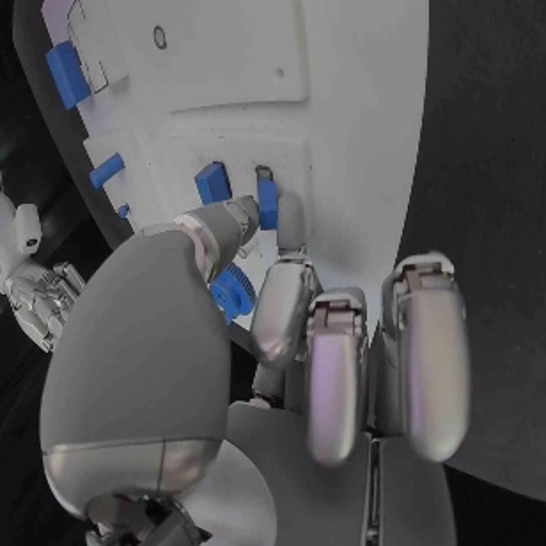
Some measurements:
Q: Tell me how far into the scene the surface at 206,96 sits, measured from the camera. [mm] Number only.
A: 121
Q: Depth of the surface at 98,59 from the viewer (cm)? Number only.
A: 12.7
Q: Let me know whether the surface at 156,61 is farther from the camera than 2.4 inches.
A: Yes
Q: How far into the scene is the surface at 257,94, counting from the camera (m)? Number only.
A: 0.106
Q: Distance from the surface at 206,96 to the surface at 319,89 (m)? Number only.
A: 0.067
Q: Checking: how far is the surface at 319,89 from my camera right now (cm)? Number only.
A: 9.6
